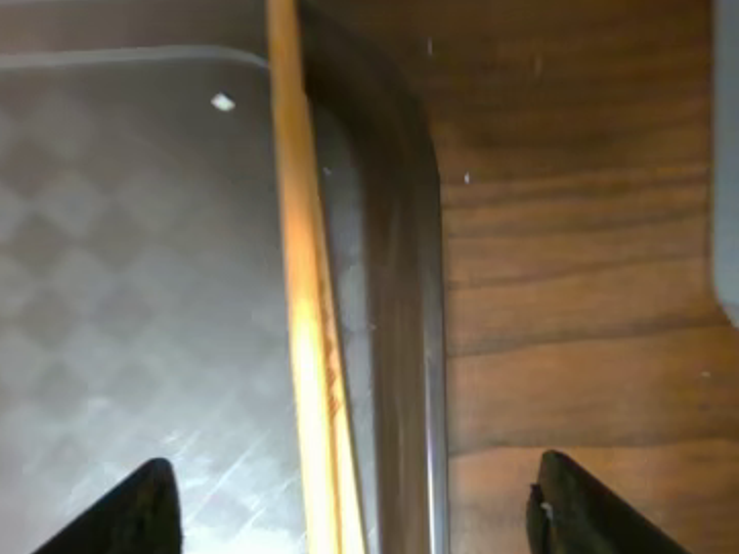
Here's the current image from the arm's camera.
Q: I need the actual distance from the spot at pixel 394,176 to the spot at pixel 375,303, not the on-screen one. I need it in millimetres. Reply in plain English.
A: Measured point to point, the spot at pixel 394,176 and the spot at pixel 375,303 are 30mm apart.
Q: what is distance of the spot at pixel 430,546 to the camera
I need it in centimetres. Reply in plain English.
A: The distance from the camera to the spot at pixel 430,546 is 16.9cm.
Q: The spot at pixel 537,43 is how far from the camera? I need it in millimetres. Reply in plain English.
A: The spot at pixel 537,43 appears at a camera distance of 150mm.
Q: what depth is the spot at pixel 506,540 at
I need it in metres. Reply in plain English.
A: The spot at pixel 506,540 lies at roughly 0.174m from the camera.
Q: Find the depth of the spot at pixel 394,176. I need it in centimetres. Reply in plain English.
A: The spot at pixel 394,176 appears at a camera distance of 15.1cm.
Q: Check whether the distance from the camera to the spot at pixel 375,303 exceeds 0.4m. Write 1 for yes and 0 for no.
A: 0
